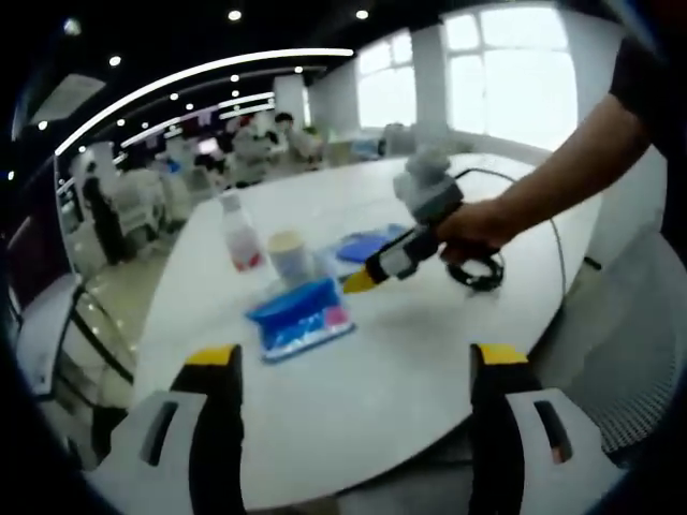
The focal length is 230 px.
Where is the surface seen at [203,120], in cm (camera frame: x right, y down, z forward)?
(-199.0, -175.5, 216.0)

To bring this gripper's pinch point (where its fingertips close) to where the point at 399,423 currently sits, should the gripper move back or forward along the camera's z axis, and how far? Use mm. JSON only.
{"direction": "forward", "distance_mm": 50}

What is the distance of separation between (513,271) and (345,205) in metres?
0.491

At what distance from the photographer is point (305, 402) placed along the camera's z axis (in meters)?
0.200

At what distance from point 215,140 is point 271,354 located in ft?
10.684

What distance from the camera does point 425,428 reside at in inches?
6.48

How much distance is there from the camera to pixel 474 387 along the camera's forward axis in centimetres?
7.5

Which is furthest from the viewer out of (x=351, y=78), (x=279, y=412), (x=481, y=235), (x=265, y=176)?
(x=351, y=78)

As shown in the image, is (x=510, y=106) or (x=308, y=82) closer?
(x=510, y=106)

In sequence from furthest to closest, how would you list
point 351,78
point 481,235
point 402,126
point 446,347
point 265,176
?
1. point 351,78
2. point 265,176
3. point 402,126
4. point 446,347
5. point 481,235

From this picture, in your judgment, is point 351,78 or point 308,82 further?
point 308,82

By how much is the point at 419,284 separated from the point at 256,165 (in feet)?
10.047

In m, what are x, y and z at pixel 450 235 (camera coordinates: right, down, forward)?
(0.107, -0.019, 0.235)

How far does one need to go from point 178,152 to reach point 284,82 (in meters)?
3.449

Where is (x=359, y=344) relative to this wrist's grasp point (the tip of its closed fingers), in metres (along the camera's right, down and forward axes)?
(0.010, 0.063, 0.140)

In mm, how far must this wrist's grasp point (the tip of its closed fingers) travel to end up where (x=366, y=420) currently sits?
129

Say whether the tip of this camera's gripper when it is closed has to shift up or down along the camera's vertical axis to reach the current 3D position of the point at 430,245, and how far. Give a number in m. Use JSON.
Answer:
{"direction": "up", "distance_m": 0.059}

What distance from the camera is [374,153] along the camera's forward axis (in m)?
2.691

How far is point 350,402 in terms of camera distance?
0.200m

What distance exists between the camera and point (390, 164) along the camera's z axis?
3.906 ft

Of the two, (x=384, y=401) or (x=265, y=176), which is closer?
(x=384, y=401)

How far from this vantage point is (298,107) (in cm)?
467.0

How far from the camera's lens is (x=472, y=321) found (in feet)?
0.899

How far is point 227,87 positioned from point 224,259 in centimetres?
596.1

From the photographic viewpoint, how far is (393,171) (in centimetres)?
105.4

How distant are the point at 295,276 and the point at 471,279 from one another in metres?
0.282

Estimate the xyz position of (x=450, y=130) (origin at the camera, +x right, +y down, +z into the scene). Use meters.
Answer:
(0.802, -1.013, 1.569)
